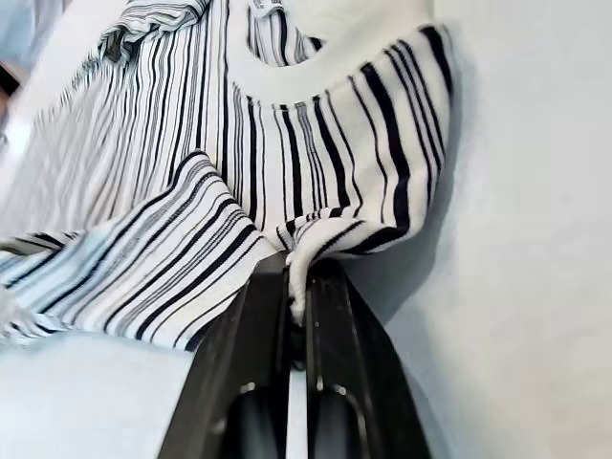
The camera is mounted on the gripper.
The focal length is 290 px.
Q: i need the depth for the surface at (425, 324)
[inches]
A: 3.3 inches
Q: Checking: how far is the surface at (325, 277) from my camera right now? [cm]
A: 7.3 centimeters
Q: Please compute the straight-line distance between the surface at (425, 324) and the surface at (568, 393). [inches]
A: 1.3 inches
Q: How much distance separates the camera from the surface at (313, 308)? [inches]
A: 2.6 inches
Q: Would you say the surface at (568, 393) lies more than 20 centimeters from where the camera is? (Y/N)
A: N
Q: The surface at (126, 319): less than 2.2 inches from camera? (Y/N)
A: N
